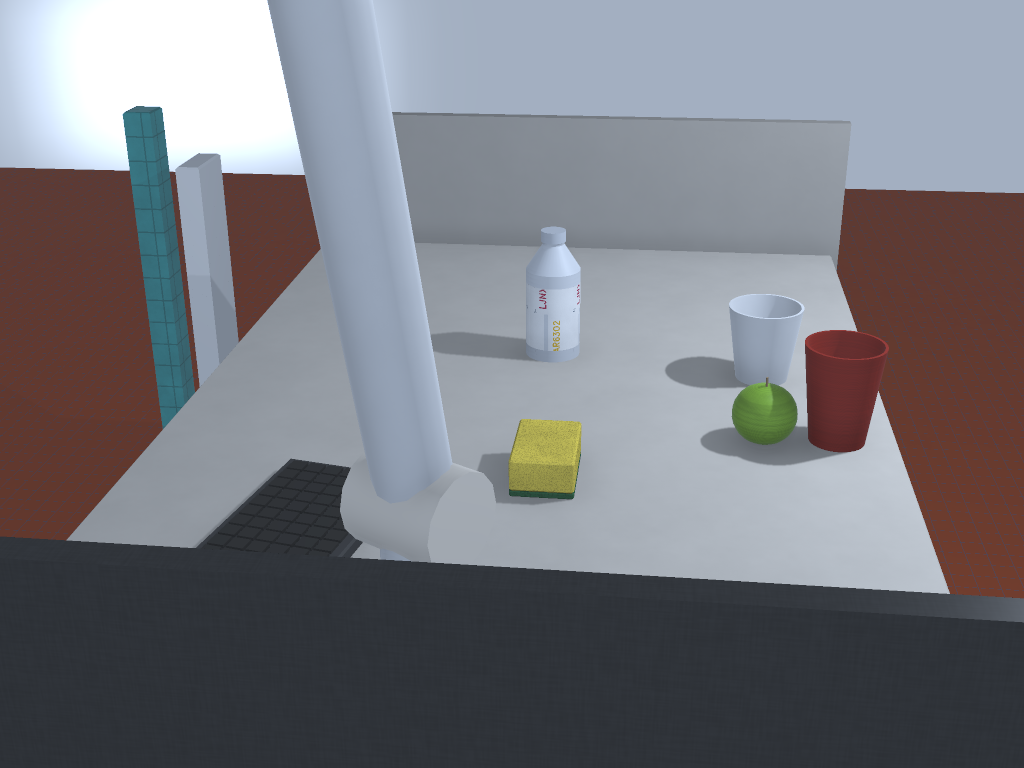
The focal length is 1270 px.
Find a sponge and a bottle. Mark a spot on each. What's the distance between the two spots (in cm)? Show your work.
Sponge: at (545, 459), depth ≈ 121.3 cm
Bottle: at (553, 300), depth ≈ 150.7 cm
Gap across the image ≈ 17.3 cm
Depth gap = 150.7 - 121.3 = 29.4 cm
Distance = √(gap across the image² + depth gap²) = √(17.3² + 29.4²) = 34.1 cm
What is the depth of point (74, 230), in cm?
519.5
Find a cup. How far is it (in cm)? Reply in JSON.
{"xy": [764, 336], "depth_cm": 143.2}
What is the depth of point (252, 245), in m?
4.990
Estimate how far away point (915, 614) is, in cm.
57.2
